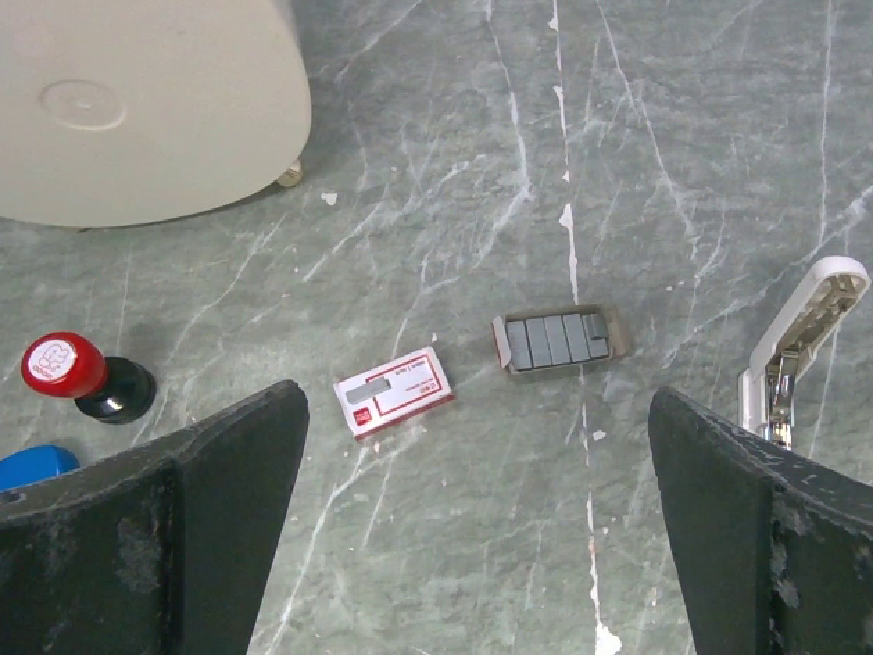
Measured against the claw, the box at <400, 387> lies left.
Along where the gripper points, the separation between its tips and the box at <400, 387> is 130 millimetres.
